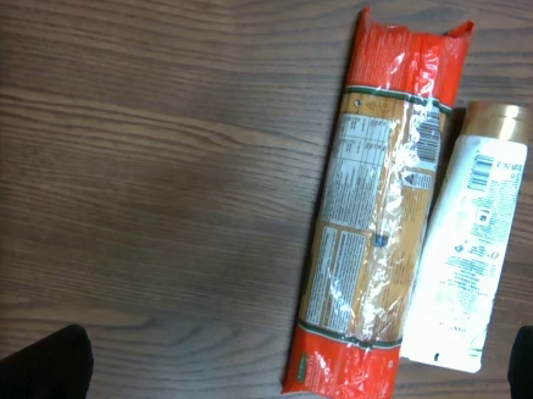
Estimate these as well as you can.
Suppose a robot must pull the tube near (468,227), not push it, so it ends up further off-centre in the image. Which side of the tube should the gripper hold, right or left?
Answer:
Right.
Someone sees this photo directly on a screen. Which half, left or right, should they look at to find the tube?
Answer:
Right.
